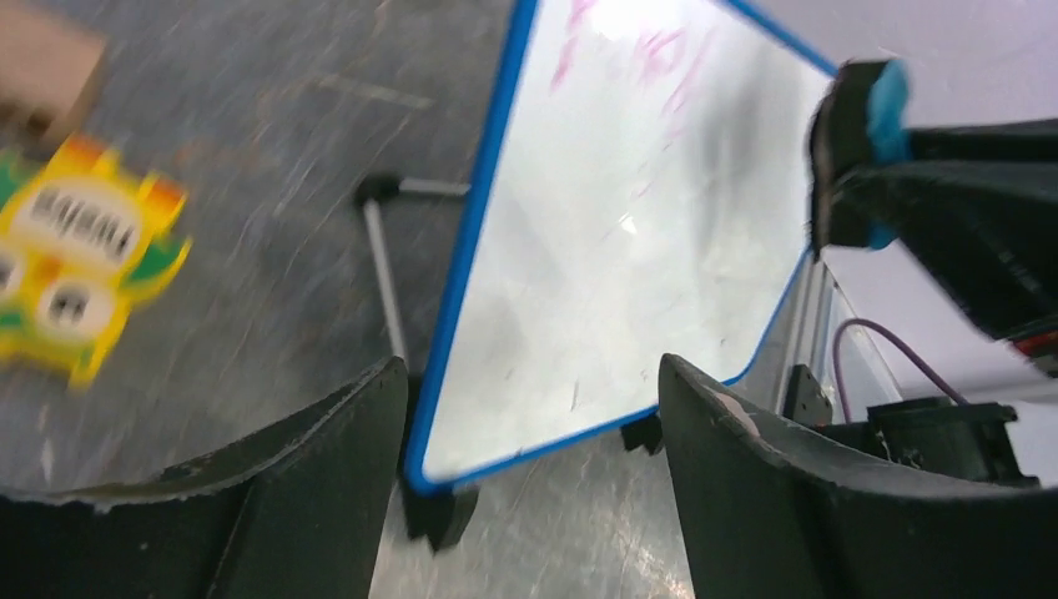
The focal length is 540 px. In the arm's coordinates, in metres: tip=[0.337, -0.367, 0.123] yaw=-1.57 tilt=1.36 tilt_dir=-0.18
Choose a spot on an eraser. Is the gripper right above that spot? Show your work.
Eraser: pixel (861, 137)
Spot straight below the gripper: (427, 406)
Gap right in the image ≈ 0.091 m
Gap up in the image ≈ 0.084 m
Image right, in the arm's axes = (cos(yaw), sin(yaw)) = (cos(-1.57), sin(-1.57)) = (0.001, -1.000)
Image up, in the arm's axes = (-sin(yaw), cos(yaw)) = (1.000, 0.001)
Move = gap right × image right + gap up × image up = 0.091 × (0.001, -1.000) + 0.084 × (1.000, 0.001) = (0.084, -0.091) m
New position = tip + move = (0.337, -0.367) + (0.084, -0.091) = (0.421, -0.458) m
Distance to move = √(0.084² + (-0.091)²) = 0.124 m
Lined up (within 0.02 m)? 0.124 ≥ 0.02, so no
